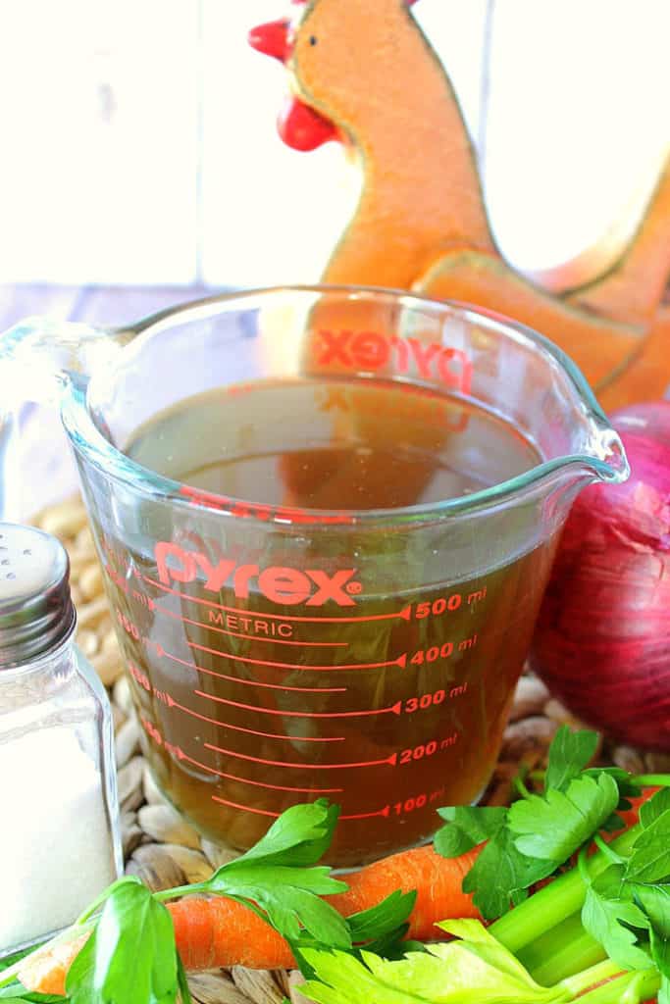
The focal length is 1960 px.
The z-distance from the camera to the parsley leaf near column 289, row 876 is 0.38 metres.
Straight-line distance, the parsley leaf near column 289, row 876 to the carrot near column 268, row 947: 0.03 metres.
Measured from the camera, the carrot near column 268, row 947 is 0.40 metres away.
